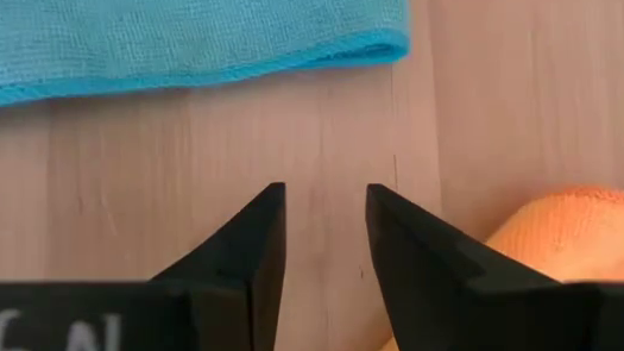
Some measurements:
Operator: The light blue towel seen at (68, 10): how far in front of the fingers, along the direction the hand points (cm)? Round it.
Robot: approximately 3 centimeters
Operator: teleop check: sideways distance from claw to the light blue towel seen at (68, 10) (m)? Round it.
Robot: 0.08 meters left
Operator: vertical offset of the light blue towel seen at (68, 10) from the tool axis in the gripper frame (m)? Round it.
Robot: 0.05 meters up
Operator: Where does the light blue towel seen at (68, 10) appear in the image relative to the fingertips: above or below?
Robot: above
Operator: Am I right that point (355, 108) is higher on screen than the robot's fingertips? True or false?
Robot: true
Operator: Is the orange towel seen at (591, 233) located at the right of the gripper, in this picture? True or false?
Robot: true
